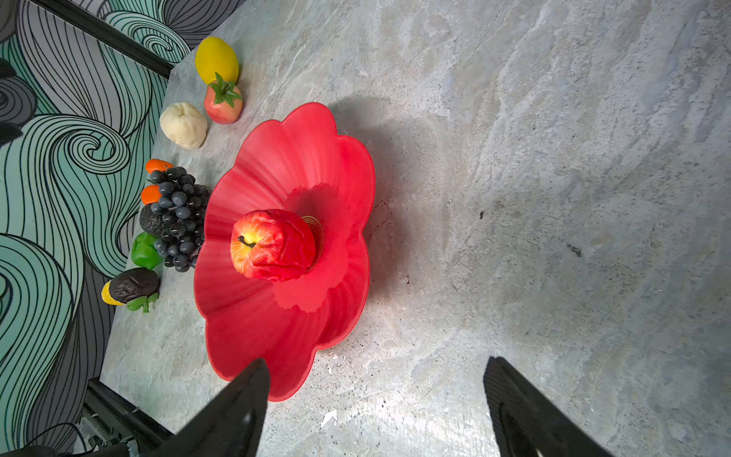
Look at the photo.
Operator: How far would I have to move to get from the point at [329, 265] to the point at [112, 229] in a straight line in millimeters?
Robot: 682mm
Operator: In terms of depth, which comes first from the camera: the point at [607, 32] or the point at [112, 229]?
Robot: the point at [607, 32]
Operator: Distance from the point at [390, 370] to the point at [607, 32] in millimeters?
Robot: 285mm
